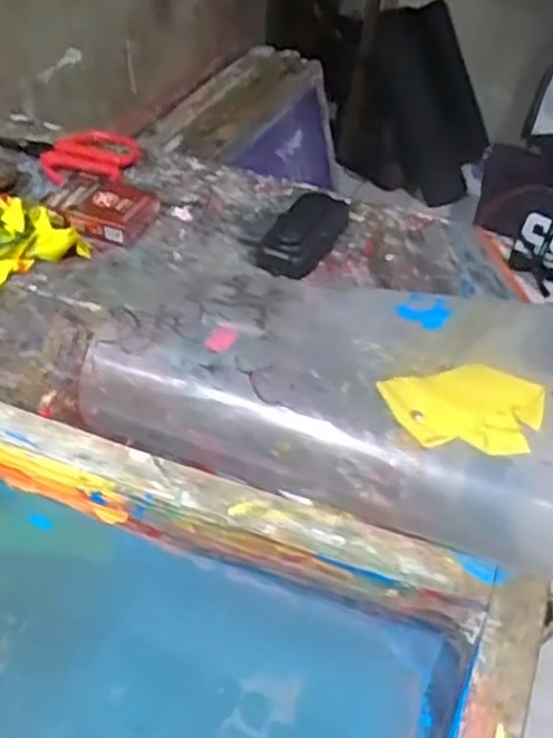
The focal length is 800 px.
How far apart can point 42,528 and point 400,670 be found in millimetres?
231

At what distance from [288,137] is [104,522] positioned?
0.785 meters

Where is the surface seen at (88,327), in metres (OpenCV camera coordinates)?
(-0.145, -0.031, 0.626)

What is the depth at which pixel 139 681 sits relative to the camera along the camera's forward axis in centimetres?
41.1

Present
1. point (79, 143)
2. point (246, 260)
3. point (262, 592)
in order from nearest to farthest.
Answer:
1. point (262, 592)
2. point (246, 260)
3. point (79, 143)

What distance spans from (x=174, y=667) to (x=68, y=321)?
1.012ft

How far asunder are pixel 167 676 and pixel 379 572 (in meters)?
0.127

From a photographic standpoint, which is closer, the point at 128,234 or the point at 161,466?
the point at 161,466

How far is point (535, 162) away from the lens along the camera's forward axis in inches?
62.18

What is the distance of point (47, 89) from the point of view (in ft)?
3.107

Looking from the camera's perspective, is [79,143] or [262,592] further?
[79,143]

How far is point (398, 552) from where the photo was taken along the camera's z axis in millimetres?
437

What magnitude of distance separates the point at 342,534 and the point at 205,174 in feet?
1.515

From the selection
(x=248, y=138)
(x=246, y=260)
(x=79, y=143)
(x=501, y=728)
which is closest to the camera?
(x=501, y=728)

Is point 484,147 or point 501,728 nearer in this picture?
point 501,728

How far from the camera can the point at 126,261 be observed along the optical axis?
2.260 feet

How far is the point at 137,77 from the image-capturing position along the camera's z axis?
1.096 meters

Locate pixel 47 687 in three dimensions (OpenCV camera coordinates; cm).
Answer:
(-12.0, 16.7, 40.7)

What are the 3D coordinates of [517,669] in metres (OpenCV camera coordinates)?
(0.120, 0.149, 0.383)

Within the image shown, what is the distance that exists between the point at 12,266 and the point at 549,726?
0.868 metres

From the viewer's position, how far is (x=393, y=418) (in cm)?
56.4

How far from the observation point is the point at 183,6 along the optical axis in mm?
1129

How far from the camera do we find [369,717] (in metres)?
0.400
